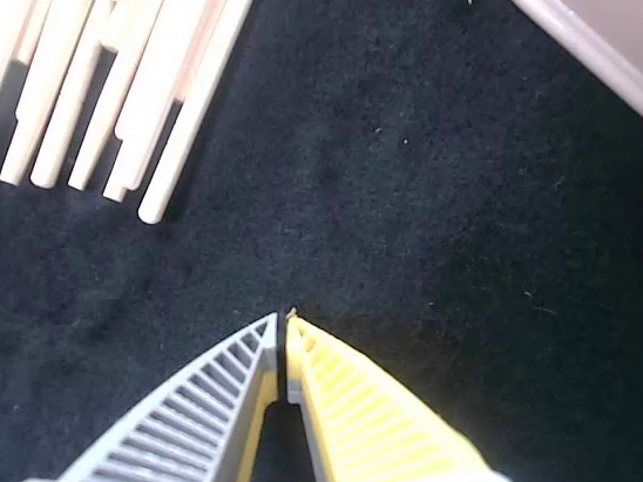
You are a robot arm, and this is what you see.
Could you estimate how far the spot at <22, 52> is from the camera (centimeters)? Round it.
16 cm.
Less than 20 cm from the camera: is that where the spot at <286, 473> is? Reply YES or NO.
YES.
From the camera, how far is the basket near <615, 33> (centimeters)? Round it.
14 cm.
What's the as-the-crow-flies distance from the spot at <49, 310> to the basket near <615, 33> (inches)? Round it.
7 in.
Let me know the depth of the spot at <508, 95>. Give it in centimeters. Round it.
15 cm.
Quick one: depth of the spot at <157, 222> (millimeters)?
160 mm.
